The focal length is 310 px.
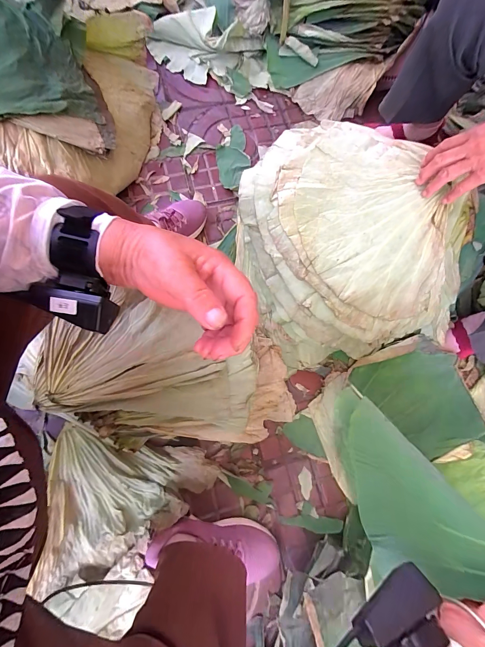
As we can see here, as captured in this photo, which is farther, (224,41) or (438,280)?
(224,41)

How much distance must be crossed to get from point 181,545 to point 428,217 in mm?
672

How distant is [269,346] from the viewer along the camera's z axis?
65.9cm

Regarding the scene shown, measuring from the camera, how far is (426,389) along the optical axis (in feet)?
2.29

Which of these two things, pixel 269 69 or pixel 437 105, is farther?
pixel 269 69

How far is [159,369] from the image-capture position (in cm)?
56.5

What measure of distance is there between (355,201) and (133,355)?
0.50m

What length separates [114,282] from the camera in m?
0.26

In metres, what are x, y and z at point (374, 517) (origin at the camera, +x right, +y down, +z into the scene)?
(0.154, 0.227, 0.397)

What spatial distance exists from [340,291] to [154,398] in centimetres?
38.5

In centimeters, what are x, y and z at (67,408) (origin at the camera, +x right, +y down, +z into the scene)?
(-29.8, 14.1, 52.3)

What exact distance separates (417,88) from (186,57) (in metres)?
0.62

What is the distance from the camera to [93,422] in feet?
1.80

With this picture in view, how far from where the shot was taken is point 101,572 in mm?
582

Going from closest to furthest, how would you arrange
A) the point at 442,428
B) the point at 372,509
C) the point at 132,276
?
1. the point at 132,276
2. the point at 372,509
3. the point at 442,428

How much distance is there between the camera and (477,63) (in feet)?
1.55

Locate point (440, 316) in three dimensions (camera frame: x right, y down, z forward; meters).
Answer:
(0.376, -0.016, 0.613)

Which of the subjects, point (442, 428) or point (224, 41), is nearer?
point (442, 428)

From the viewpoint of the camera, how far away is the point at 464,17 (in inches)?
17.35

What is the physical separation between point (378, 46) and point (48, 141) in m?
0.85

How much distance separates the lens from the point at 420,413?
0.69m

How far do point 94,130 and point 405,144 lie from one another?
61.2cm

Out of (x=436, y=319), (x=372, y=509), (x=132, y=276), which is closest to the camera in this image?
(x=132, y=276)
